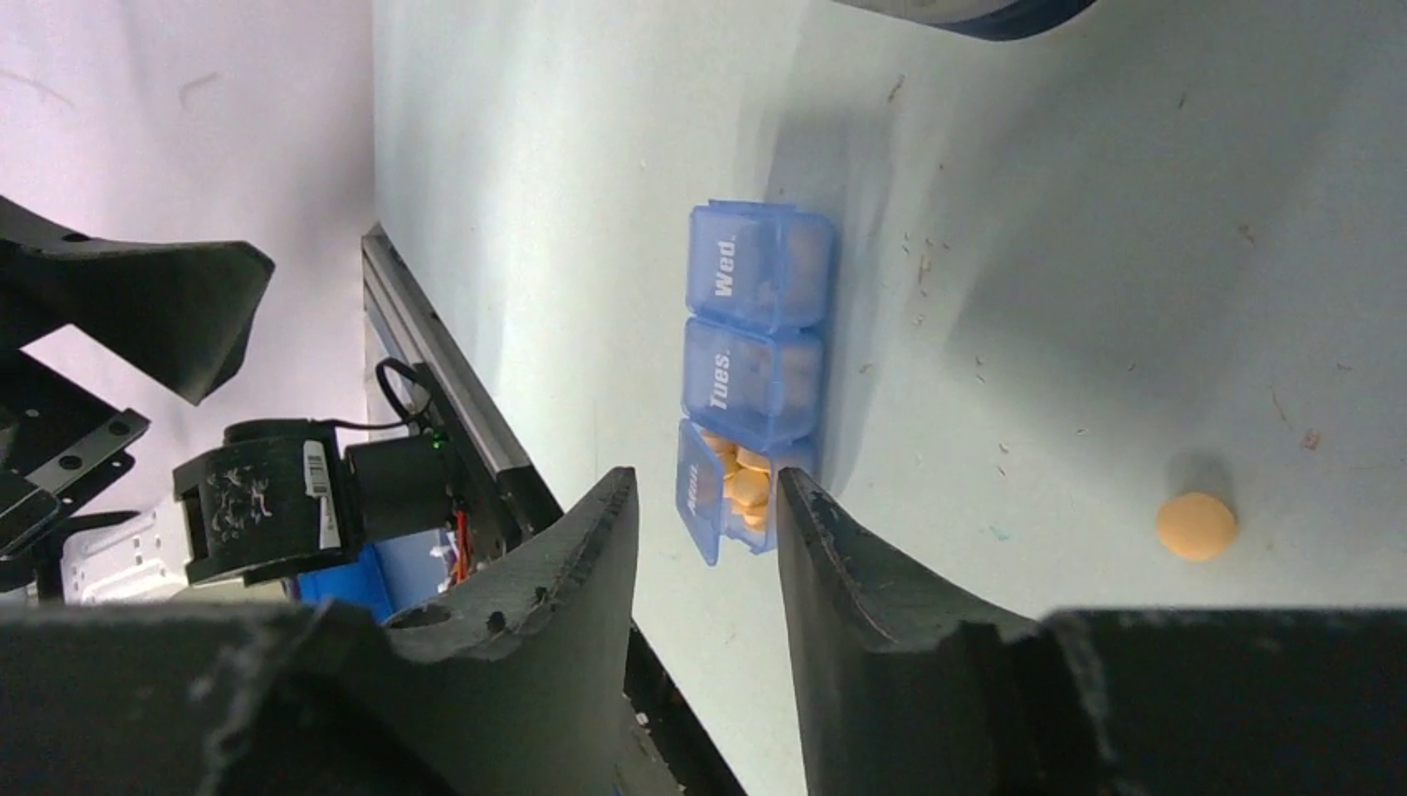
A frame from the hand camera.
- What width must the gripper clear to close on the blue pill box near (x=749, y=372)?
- About 37 mm.
